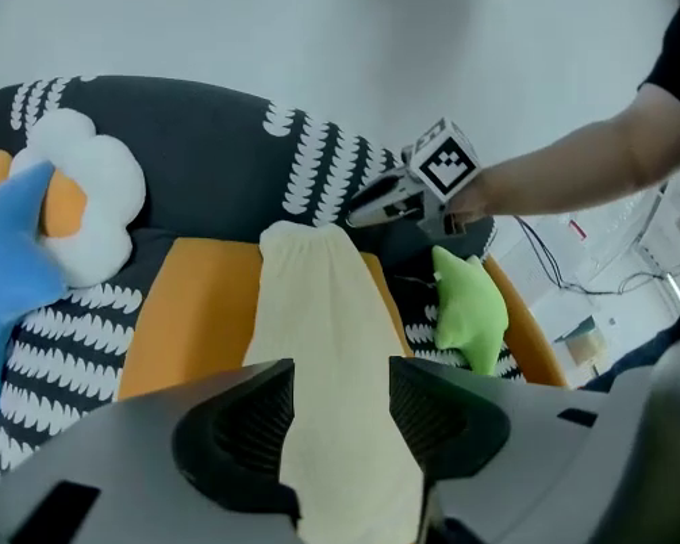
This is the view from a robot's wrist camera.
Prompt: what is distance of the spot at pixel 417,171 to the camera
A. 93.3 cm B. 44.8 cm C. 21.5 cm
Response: C.

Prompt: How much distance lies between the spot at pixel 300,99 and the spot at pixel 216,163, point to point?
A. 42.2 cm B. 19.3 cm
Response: B.

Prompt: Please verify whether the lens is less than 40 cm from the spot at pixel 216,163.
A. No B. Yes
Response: B.

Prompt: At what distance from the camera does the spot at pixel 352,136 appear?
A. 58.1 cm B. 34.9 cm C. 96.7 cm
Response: B.

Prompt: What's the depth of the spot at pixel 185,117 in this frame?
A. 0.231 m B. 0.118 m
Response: A.

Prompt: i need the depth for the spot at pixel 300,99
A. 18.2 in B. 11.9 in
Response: B.

